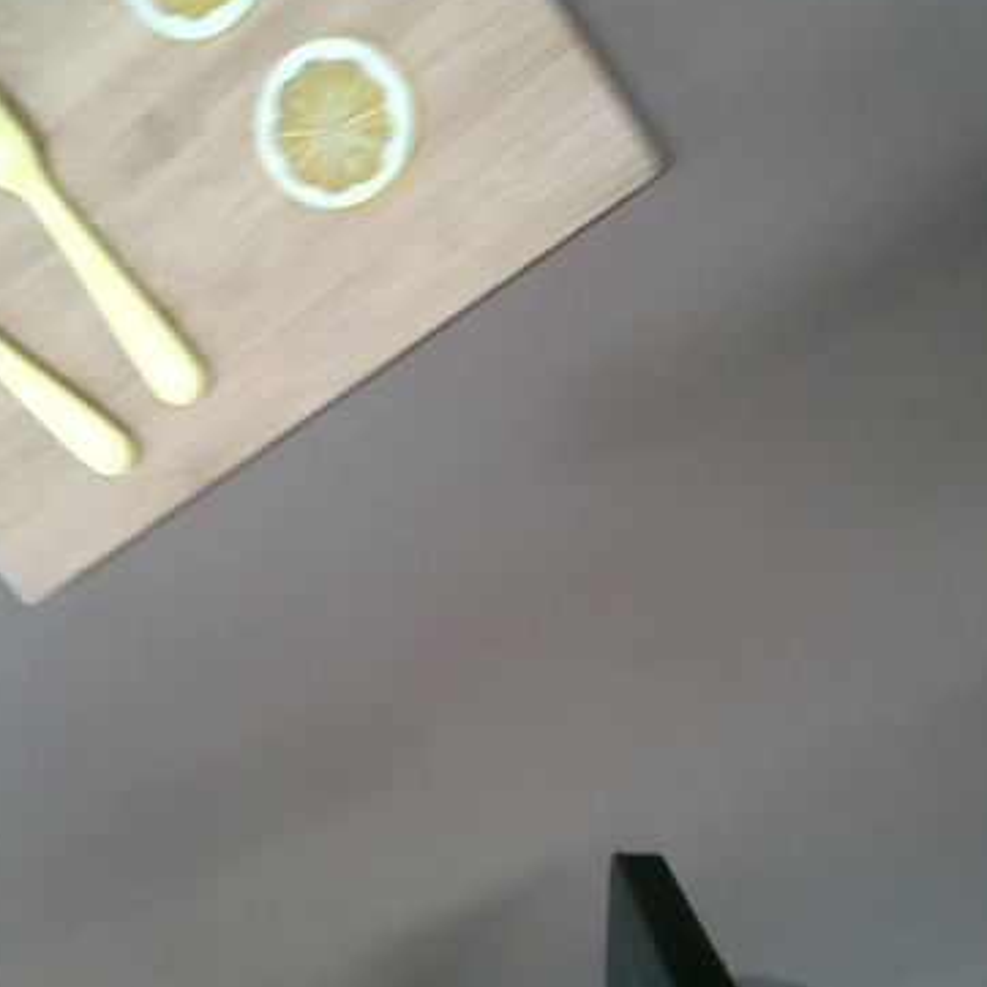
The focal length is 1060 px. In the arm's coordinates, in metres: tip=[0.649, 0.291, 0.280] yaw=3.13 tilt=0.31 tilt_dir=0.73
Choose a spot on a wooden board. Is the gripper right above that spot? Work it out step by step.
Wooden board: pixel (295, 295)
Spot straight below the gripper: (504, 419)
Gap right in the image: about -0.081 m
Gap up in the image: about 0.049 m
Image right, in the arm's axes = (cos(yaw), sin(yaw)) = (cos(3.13), sin(3.13)) = (-1.000, 0.012)
Image up, in the arm's axes = (-sin(yaw), cos(yaw)) = (-0.012, -1.000)
Move = gap right * image right + gap up * image up = -0.081 * (-1.000, 0.012) + 0.049 * (-0.012, -1.000) = (0.080, -0.050) m
New position = tip + move = (0.649, 0.291) + (0.080, -0.050) = (0.729, 0.241) m
Distance to move = sqrt(0.080^2 + (-0.050)^2) = 0.094 m
Lined up (within 0.02 m)? 0.094 >= 0.02, so no
